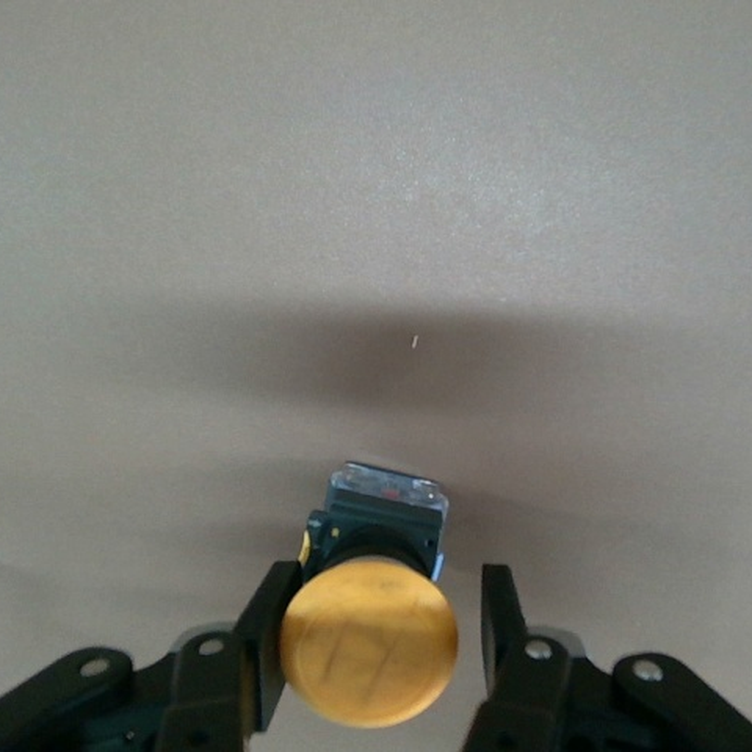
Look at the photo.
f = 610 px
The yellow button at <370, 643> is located 38 mm from the end effector's fingertips.
